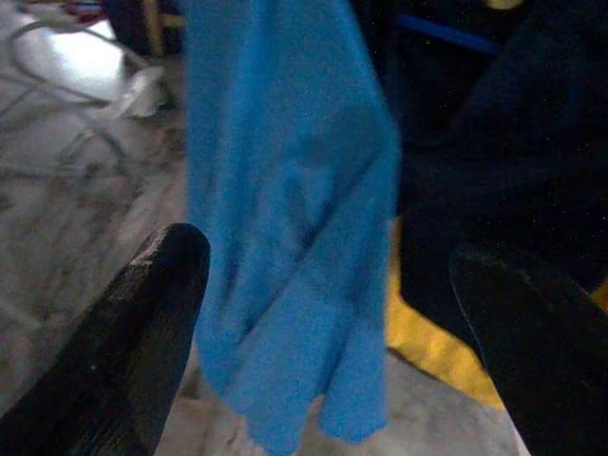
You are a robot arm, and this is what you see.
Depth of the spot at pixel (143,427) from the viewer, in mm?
about 66 mm
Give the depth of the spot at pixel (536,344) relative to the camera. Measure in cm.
about 7.0 cm
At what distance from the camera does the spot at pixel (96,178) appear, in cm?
about 97.4 cm
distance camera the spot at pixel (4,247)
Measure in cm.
about 83.8 cm
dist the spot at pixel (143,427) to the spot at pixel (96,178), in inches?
about 41.4 in
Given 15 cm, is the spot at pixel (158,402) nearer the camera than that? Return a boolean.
true
